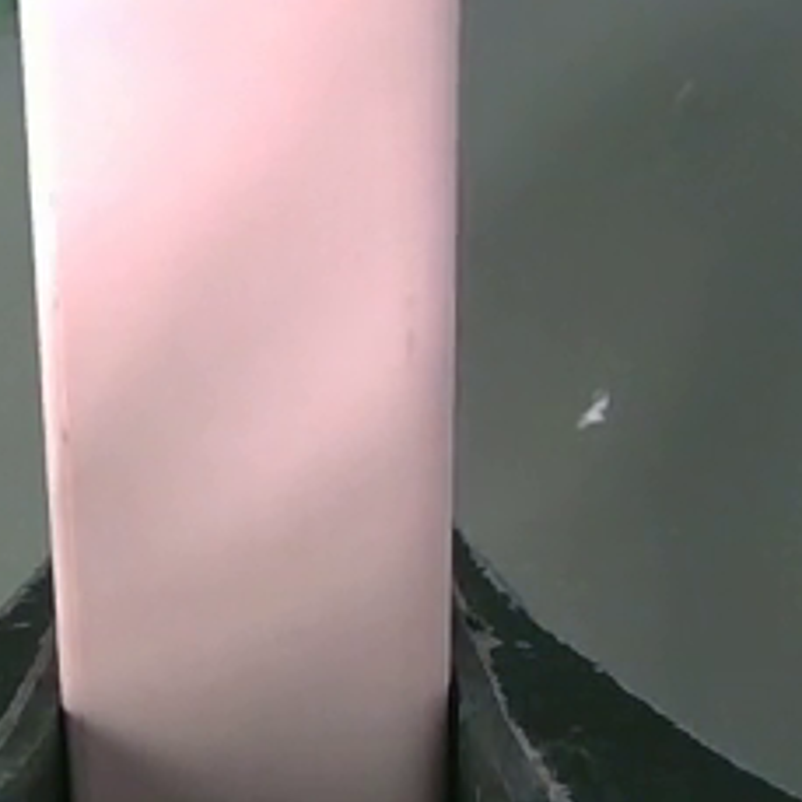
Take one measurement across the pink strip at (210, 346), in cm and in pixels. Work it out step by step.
True span ≈ 2.7 cm
Edges: (43, 346), (450, 346)
Span in the image = 450 - 43 = 407 px
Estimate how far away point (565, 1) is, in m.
0.252
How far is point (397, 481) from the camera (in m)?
0.092
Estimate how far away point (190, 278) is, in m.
0.088
